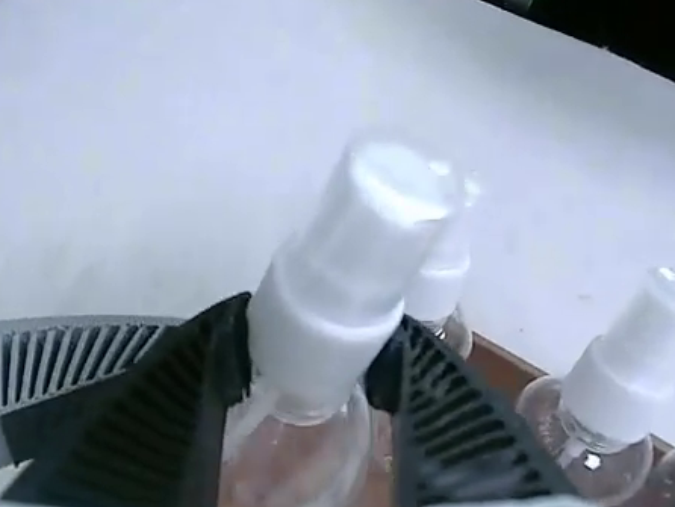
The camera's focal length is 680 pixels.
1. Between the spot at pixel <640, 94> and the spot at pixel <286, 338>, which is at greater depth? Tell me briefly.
The spot at pixel <640, 94> is the more distant one.
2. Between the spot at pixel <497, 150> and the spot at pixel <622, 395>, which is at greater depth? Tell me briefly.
The spot at pixel <497, 150> is the more distant one.
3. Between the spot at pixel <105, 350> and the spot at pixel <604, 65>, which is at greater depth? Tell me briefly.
The spot at pixel <604, 65> is the more distant one.
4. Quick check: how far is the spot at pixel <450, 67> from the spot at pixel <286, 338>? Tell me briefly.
Roughly 13.5 inches.
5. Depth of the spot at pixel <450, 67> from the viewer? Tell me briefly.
I'd estimate 16.9 inches.
